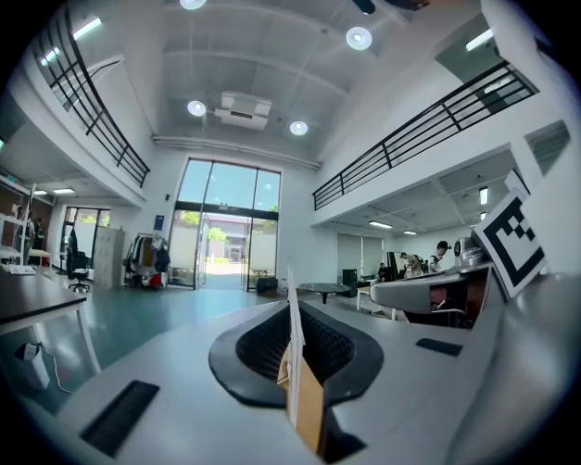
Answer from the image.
Query: Distance of the surface at 281,225 from the lens, in centimetres? Roughly is fine. Leave out the unit.
Result: 443
Query: What's the range from the camera to the surface at 394,125, in centimetres? Roughly is fine. Leave out the unit.
Result: 203
Query: what is distance of the surface at 273,115 to the camera
I need it in centimetres. Roughly is fine. Leave out the unit.
Result: 362
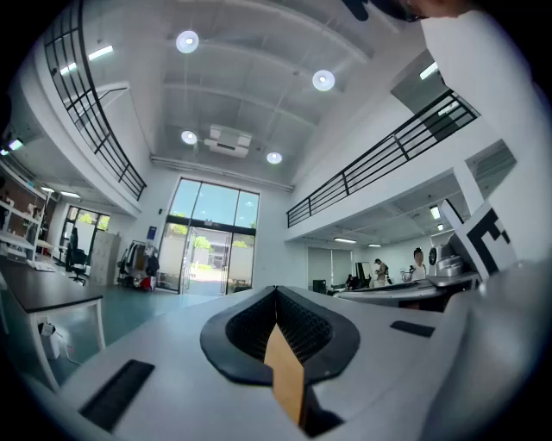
Query: Distance of the surface at 266,144 from the lens, in centimetres? Roughly is fine. Leave out the unit.
Result: 433
Query: What's the range from the camera to the surface at 329,283, in centimetres? Roughly is fine. Leave out the unit.
Result: 521
Query: what is distance of the surface at 346,130 to the camera
I need it in centimetres. Roughly is fine. Leave out the unit.
Result: 272
